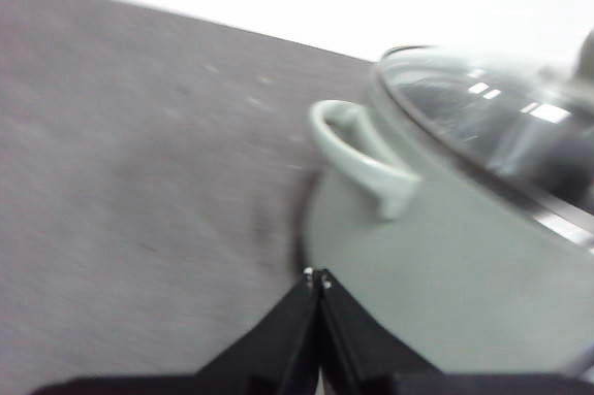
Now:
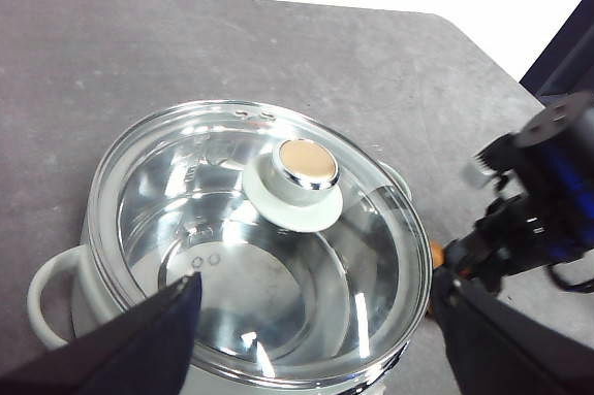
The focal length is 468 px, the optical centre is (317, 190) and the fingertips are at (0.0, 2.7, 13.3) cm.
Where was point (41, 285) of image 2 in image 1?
[325, 113]
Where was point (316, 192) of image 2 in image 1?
out of view
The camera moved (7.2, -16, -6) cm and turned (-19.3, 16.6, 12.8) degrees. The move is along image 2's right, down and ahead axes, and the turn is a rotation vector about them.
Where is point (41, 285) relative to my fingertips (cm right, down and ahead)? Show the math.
Same point in image 1: (325, 113)
Lens distortion: small
Corrected for the turn = (325, 113) rotated by (19.3, -16.6, -12.8) degrees = (137, -57)
Shift in y = -57 - 285 = -342 px
Pixels from centre = -57 - 190 = -247 px
Depth = (focal length * move down - pixels from centre * move ahead) / shift = (468 * (-16) - (-247) * (-6)) / (-342) = (-7488 - 1482) / (-342) = -8970 / (-342) = 26.2 cm
Right of the camera ~ -15.3 cm
Down from the camera ~ 5.3 cm
Offset = (right, down, depth) - fingertips = (-15.3, 5.3, 26.2) - (0.0, 2.7, 13.3) = (-15.3, 2.6, 12.9) cm
Between the fingers? no
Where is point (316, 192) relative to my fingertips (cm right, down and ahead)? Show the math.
Same point in image 1: out of view, so can't triangulate
Depth by eye ~ 28.6 cm
Right of the camera = (x - centre x) * depth / focal length = (316 - 317) * 28.6 / 468 = -0.1 cm
Down from the camera = (y - centre y) * depth / focal length = (192 - 190) * 28.6 / 468 = 0.1 cm
Offset = (right, down, depth) - fingertips = (-0.1, 0.1, 28.6) - (0.0, 2.7, 13.3) = (-0.1, -2.6, 15.3) cm
Between the fingers? no
